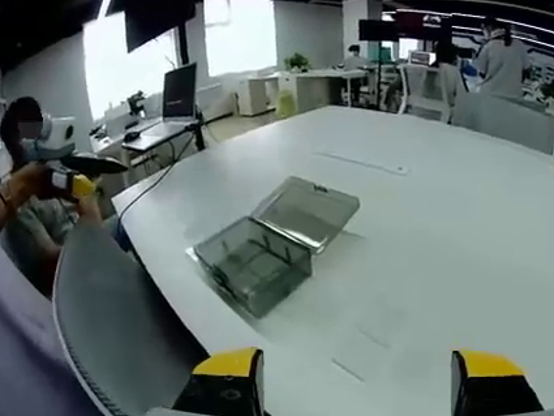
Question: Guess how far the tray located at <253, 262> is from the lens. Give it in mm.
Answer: Roughly 447 mm.

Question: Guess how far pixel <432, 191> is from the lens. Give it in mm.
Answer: Roughly 546 mm.

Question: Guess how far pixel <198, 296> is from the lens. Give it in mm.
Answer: Roughly 404 mm.

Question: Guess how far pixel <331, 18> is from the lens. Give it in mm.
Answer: Roughly 5462 mm.

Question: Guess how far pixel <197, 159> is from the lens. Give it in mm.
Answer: Roughly 975 mm.

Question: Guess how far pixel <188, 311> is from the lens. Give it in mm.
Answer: Roughly 383 mm.

